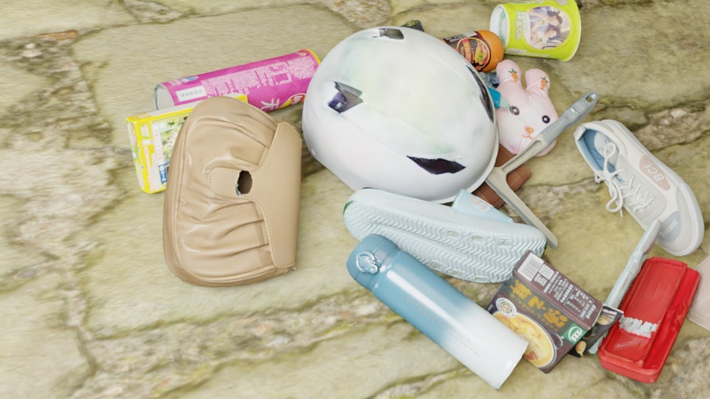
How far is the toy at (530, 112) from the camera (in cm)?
118.1
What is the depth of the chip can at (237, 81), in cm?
102.4
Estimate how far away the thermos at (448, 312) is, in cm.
89.9
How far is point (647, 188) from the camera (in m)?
1.09
